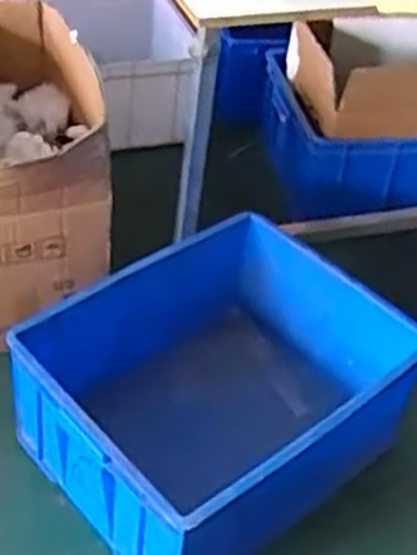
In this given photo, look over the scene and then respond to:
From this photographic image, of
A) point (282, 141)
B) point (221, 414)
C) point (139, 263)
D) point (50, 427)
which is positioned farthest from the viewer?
point (282, 141)

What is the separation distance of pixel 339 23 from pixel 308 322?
2.137ft

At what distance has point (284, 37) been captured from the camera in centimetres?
205.4

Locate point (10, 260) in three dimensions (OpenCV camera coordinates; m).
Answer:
(-0.332, -0.027, 1.441)

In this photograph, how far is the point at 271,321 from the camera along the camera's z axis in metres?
1.62

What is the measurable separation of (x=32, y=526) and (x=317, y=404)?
1.722 ft

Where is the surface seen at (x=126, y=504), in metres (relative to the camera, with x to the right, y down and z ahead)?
(-0.111, 0.299, 1.189)

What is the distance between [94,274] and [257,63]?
2.604 feet

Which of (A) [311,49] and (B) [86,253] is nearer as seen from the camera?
(B) [86,253]

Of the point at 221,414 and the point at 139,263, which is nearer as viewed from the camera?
the point at 139,263

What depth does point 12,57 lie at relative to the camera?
1.70 m

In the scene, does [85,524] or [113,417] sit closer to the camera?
[85,524]

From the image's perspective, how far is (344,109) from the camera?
174.3 centimetres

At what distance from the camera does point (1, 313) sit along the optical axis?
4.920ft

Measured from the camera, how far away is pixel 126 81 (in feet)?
6.47

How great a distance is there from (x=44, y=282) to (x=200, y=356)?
1.081 feet

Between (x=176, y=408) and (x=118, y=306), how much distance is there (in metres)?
0.27

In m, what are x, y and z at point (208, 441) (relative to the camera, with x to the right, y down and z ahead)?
(-0.002, 0.287, 1.577)

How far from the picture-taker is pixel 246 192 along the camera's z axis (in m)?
1.85

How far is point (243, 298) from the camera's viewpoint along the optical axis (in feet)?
5.34

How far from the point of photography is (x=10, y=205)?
134.5 cm

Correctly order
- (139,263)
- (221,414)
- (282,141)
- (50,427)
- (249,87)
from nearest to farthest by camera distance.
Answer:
(50,427), (139,263), (221,414), (282,141), (249,87)

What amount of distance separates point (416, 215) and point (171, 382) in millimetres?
573
